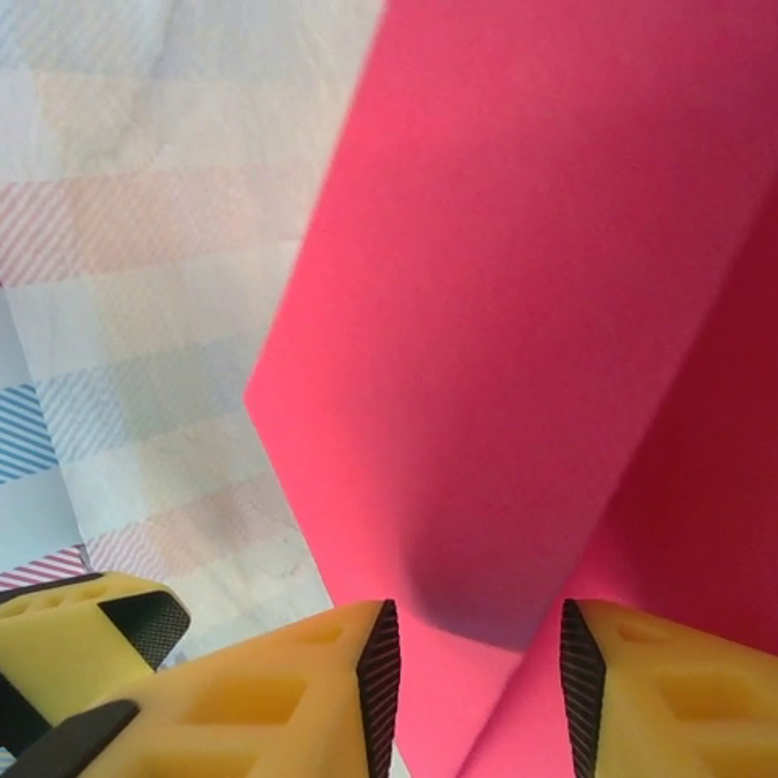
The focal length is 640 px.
sideways move to the pink paper at (x=553, y=179): Right 1 cm.
Up/down (gripper camera) from the tool axis to the pink paper at (x=553, y=179): Up.
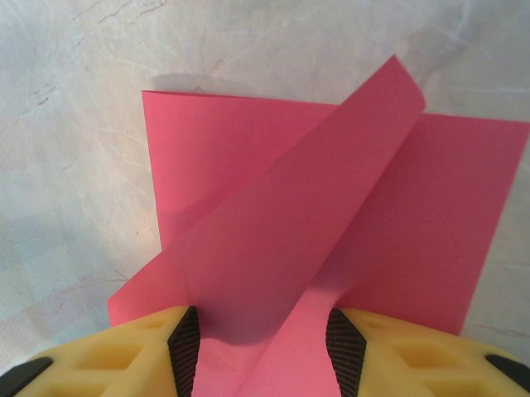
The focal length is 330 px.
Up/down (gripper camera) from the tool axis to the paper at (x=262, y=181): Up.
